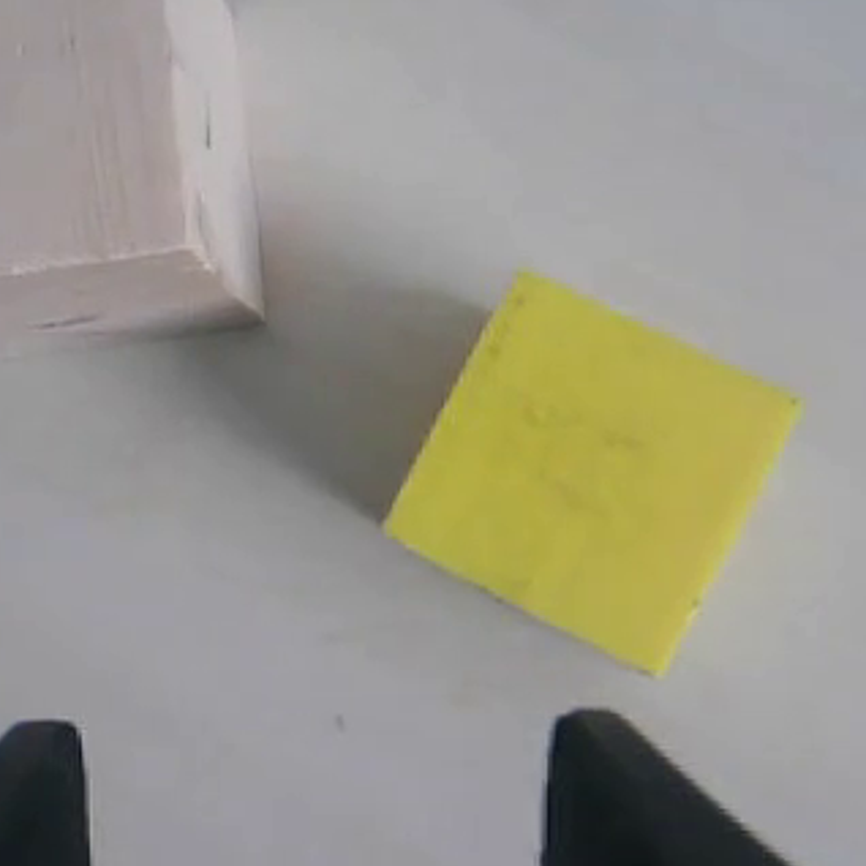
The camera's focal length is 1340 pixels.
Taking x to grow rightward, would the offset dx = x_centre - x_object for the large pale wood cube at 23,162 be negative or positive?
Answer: Positive
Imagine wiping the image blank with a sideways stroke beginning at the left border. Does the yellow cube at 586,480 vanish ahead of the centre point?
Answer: No
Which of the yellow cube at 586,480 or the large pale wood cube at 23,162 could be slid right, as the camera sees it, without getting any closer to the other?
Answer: The yellow cube
